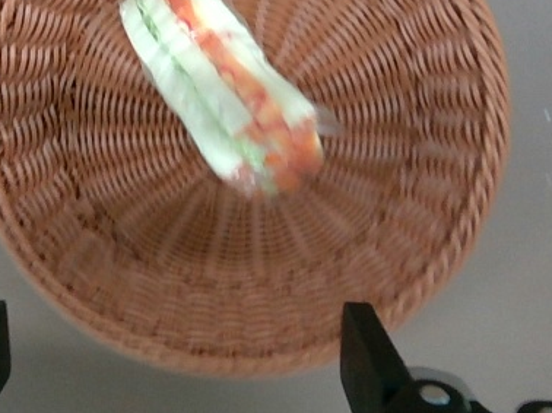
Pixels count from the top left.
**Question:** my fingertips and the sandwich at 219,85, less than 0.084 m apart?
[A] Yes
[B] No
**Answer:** B

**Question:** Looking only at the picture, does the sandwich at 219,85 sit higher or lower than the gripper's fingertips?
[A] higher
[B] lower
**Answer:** A

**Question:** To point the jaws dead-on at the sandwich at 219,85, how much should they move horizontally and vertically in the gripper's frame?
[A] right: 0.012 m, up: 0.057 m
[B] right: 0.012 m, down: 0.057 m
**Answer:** A

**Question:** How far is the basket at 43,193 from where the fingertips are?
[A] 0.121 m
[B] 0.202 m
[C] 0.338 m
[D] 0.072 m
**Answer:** B

